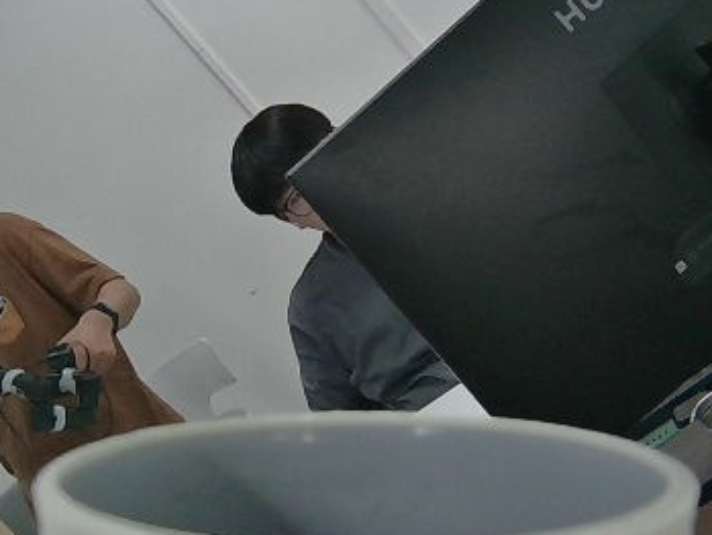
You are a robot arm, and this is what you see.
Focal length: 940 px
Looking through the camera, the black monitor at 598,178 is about 2.3 feet away.
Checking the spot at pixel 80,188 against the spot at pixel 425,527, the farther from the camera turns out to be the spot at pixel 80,188.
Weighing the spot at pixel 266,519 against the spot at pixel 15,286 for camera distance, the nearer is the spot at pixel 266,519.
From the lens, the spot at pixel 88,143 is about 8.6 feet away.
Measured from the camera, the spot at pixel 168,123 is 8.5 feet away.
